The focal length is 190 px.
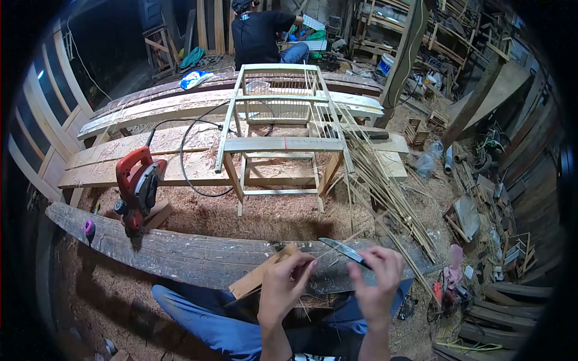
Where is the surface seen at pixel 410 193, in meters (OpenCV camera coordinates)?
(0.902, 0.075, 1.166)

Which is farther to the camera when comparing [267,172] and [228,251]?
[267,172]

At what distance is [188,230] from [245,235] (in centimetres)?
29.4

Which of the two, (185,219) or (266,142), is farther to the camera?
(185,219)

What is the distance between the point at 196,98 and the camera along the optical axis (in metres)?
0.711

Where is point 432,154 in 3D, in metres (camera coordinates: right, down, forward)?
(1.201, -0.242, 1.198)

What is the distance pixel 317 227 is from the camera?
88.4 centimetres

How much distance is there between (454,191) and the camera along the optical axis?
1.186 meters

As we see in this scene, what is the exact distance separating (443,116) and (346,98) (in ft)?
6.090

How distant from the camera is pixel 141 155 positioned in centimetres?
42.1

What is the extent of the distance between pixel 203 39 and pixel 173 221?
312.9 cm

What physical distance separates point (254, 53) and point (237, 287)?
1415 millimetres

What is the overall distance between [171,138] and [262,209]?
536mm

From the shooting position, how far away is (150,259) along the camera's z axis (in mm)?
354

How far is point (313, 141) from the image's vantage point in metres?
0.313

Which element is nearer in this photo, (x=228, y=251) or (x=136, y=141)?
(x=228, y=251)

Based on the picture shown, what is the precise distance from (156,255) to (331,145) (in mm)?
493

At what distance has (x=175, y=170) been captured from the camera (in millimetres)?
518

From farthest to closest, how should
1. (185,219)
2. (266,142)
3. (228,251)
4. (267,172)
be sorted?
(185,219) > (267,172) > (228,251) > (266,142)

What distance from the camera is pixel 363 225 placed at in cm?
101.0

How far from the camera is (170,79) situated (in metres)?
2.138

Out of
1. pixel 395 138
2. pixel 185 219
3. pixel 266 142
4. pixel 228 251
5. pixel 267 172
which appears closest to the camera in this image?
pixel 266 142

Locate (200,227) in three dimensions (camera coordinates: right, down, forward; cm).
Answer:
(-42.9, 21.2, 79.6)
